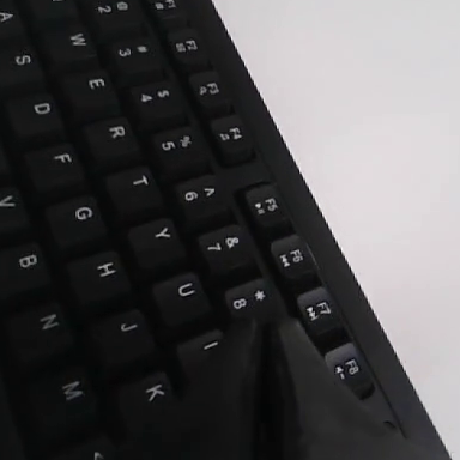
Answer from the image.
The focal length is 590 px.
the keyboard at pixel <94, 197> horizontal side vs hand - left
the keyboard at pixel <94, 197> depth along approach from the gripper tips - 0.074 m
